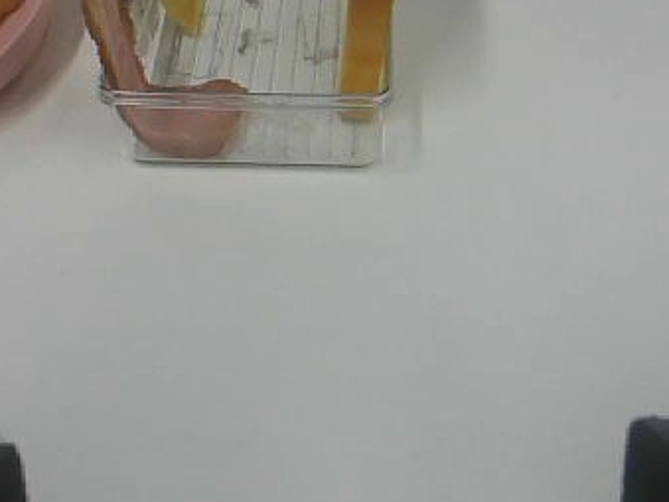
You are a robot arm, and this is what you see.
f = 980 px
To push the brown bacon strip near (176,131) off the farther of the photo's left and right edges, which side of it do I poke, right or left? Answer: left
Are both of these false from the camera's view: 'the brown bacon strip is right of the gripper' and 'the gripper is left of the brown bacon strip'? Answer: yes
